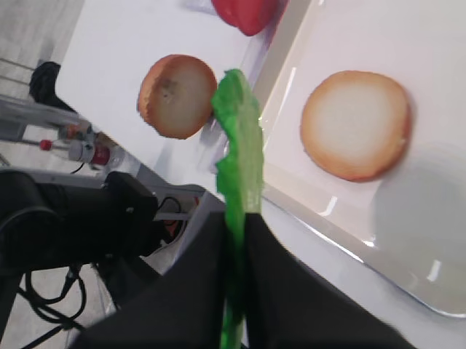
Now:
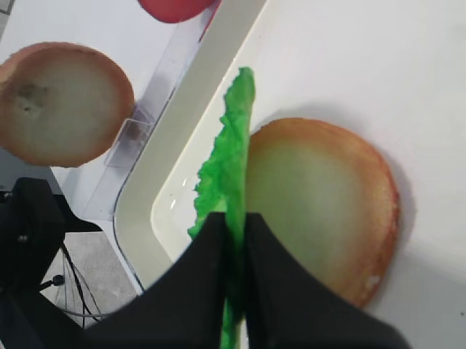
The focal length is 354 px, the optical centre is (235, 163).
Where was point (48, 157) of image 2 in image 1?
[173, 130]
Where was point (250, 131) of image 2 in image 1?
[310, 91]
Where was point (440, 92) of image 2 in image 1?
[419, 46]
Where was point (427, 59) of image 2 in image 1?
[409, 31]
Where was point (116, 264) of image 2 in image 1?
hidden
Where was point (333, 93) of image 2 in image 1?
[361, 58]
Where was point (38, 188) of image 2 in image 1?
[128, 176]
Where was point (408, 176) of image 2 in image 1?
[410, 90]
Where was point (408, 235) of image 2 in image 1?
[415, 118]
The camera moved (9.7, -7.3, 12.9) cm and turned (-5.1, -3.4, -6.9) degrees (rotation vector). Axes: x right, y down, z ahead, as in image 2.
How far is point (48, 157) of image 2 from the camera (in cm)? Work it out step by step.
Match in image 1: (173, 130)
Lens distortion: small
With the camera's turn undone = (173, 130) rotated by (5.1, 3.4, 6.9) degrees = (200, 92)
Parallax in x = 200 − 48 = 152 px
Pixels from centre = 200 − 235 = -35 px
Depth = (focal length × move right − pixels from centre × move ahead) / parallax = (354 × 9.7 − (-35) × 12.9) / 152 = (3433.8 − (-451.5)) / 152 = 3885.3 / 152 = 25.6 cm
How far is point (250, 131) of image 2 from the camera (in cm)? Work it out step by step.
Match in image 1: (310, 91)
Lens distortion: small
With the camera's turn undone = (310, 91) rotated by (5.1, 3.4, 6.9) degrees = (345, 67)
Parallax in x = 345 − 250 = 95 px
Pixels from centre = 345 − 235 = 110 px
Depth = (focal length × move right − pixels from centre × move ahead) / parallax = (354 × 9.7 − 110 × 12.9) / 95 = (3433.8 − 1419) / 95 = 2014.8 / 95 = 21.2 cm
